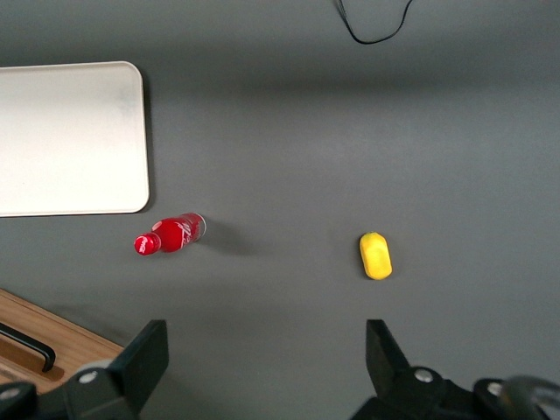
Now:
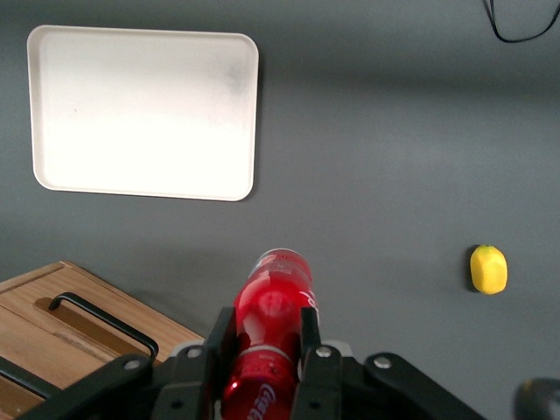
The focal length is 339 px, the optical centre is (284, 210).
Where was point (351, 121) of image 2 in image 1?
[233, 128]
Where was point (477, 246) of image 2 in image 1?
[363, 234]
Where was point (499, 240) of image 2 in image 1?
[387, 226]
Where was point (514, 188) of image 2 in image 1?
[394, 176]
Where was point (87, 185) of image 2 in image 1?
[2, 211]
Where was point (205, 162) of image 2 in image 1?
[105, 179]
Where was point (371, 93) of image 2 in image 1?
[248, 101]
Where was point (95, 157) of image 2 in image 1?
[7, 183]
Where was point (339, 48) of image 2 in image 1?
[214, 64]
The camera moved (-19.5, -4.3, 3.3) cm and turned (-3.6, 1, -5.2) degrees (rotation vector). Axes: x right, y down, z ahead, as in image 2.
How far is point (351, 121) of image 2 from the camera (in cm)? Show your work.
In image 1: (233, 128)
Lens distortion: small
With the camera's turn undone = (233, 128) rotated by (3.6, -1, 5.2) degrees = (235, 100)
Parallax in x = 235 − 351 = -116 px
Pixels from centre = 235 − 284 = -49 px
Depth = (focal length × move right − pixels from centre × move ahead) / parallax = (339 × (-19.5) − (-49) × 3.3) / (-116) = (-6610.5 − (-161.7)) / (-116) = -6448.8 / (-116) = 55.6 cm
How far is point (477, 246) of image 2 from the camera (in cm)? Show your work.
In image 1: (363, 234)
Lens distortion: small
With the camera's turn undone = (363, 234) rotated by (3.6, -1, 5.2) degrees = (355, 219)
Parallax in x = 355 − 477 = -122 px
Pixels from centre = 355 − 284 = 71 px
Depth = (focal length × move right − pixels from centre × move ahead) / parallax = (339 × (-19.5) − 71 × 3.3) / (-122) = (-6610.5 − 234.3) / (-122) = -6844.8 / (-122) = 56.1 cm
